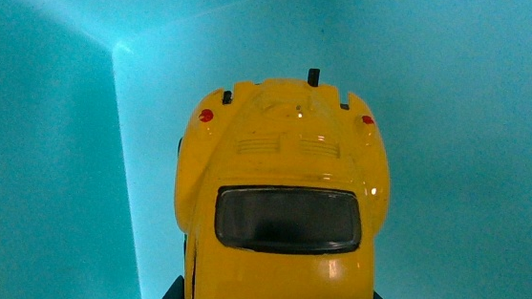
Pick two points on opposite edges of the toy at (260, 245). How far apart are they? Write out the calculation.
True size ≈ 3.5 cm
Endpoints: (185, 245), (372, 245)
Size in pixels = 372 - 185 = 187 px
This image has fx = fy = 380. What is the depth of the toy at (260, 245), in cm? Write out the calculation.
Depth = focal length × true size / size in pixels = 380 × 3.5 / 187 = 7.1 cm
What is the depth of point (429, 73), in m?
0.169
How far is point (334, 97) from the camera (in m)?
0.076
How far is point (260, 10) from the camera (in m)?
0.187
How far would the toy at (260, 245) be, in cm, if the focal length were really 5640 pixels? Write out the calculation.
Depth = focal length × true size / size in pixels = 5640 × 3.5 / 187 = 105.6 cm
